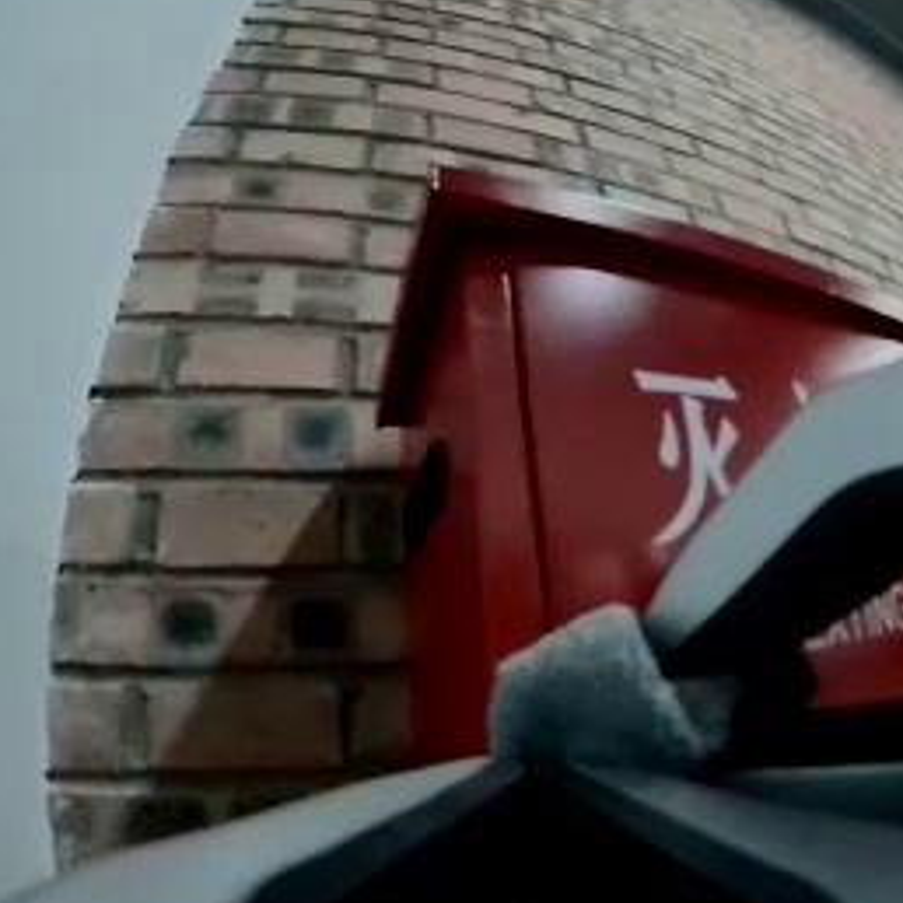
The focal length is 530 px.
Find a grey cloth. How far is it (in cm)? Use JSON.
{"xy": [589, 691], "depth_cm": 9.4}
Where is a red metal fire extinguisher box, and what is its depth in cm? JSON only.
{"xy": [589, 369], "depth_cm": 16.4}
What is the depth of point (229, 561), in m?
0.296
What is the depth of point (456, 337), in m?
0.171
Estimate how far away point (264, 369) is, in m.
0.343
